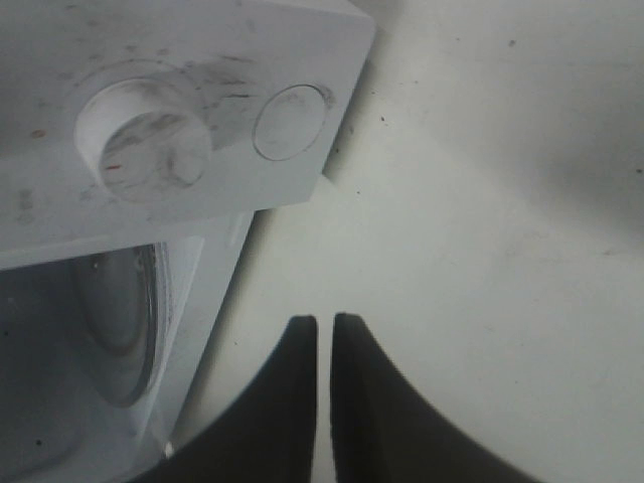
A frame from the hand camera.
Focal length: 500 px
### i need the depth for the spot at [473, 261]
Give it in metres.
Somewhere near 0.204 metres.

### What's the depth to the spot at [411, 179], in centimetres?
Maybe 22.0 centimetres.

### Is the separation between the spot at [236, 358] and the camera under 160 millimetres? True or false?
False

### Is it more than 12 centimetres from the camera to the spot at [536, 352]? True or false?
True

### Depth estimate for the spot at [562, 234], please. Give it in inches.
Close to 6.9 inches.

